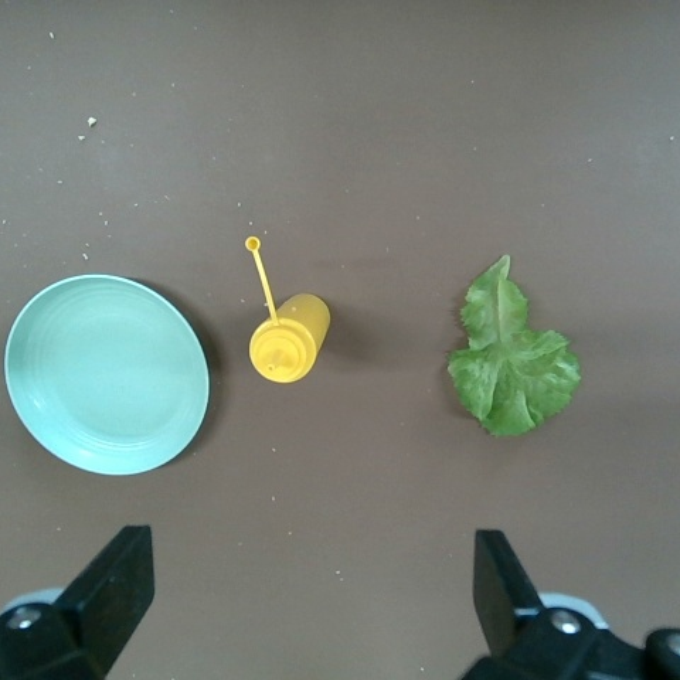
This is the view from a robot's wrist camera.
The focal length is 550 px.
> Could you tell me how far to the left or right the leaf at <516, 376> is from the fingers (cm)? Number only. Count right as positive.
16.8
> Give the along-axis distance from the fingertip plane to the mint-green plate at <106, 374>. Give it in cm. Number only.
38.0
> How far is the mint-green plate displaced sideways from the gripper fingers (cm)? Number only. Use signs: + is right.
-23.1
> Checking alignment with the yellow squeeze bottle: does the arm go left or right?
left
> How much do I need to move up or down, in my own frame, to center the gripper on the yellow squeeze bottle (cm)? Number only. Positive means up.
3.4
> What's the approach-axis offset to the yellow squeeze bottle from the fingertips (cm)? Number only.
21.8
